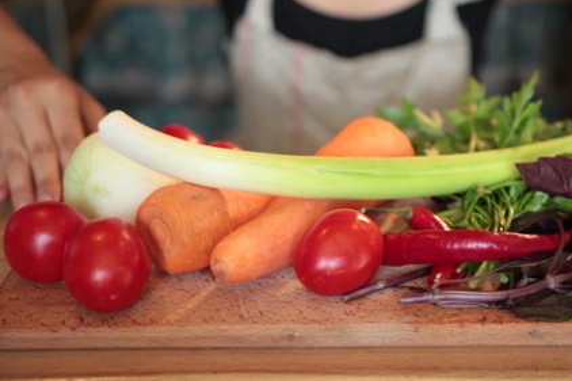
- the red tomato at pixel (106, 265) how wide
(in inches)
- About 2.1 in across.
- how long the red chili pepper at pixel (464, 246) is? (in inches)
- It's about 4.4 in long.
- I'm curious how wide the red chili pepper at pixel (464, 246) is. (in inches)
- 0.7 in
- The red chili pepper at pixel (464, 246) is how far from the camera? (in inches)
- 26.3 in or so.
